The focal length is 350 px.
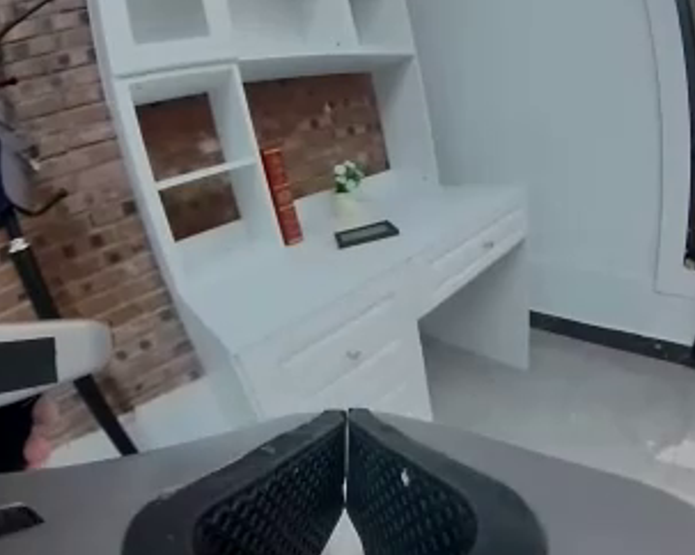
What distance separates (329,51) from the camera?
88.2 centimetres

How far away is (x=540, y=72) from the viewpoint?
1010 millimetres

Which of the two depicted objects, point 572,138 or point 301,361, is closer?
point 301,361

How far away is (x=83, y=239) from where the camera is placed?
0.837 meters

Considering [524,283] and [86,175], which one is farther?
[524,283]

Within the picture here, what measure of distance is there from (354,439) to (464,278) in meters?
0.800

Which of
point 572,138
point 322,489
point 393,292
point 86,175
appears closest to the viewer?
point 322,489

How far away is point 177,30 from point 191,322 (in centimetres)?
68.4

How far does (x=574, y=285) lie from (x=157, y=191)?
1495 millimetres

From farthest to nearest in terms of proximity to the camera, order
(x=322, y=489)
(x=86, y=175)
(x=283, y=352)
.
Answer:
(x=86, y=175), (x=283, y=352), (x=322, y=489)

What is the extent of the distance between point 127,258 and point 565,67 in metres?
1.553

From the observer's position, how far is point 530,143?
115.7cm

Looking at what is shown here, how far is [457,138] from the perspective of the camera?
4.465ft

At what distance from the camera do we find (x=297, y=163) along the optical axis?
122.6 centimetres

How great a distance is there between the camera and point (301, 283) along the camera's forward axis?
2.207ft

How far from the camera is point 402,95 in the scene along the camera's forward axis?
1.212 metres

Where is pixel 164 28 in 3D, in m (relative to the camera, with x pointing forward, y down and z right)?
(0.609, -0.553, -0.417)

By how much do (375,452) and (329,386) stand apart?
1.824 ft

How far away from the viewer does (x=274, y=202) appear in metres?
0.887

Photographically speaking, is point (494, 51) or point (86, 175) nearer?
point (86, 175)

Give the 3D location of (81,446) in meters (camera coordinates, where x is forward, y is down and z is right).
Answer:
(0.882, 0.544, -0.828)

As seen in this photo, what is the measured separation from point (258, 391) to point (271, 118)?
958mm

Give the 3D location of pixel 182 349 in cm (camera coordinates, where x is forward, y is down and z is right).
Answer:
(107.8, 24.5, -54.5)
